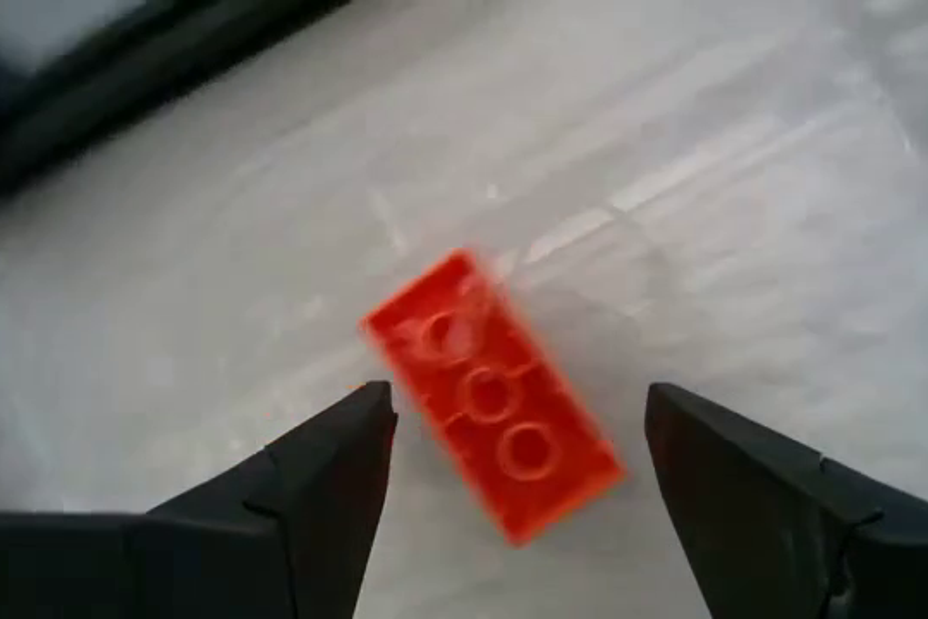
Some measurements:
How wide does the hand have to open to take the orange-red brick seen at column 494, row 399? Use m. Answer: 0.031 m
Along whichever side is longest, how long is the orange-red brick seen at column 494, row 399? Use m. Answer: 0.064 m
